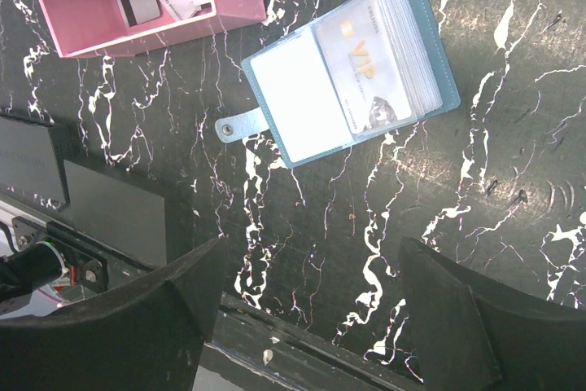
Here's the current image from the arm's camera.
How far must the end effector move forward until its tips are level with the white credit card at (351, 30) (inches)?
6.9in along the approach axis.
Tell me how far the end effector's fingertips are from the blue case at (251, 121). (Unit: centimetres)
About 20.6cm.
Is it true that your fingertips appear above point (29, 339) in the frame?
Yes.
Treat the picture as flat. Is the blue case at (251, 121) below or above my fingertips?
The blue case at (251, 121) appears above the fingertips in the picture.
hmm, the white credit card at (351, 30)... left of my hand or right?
Right, as far as I can tell.
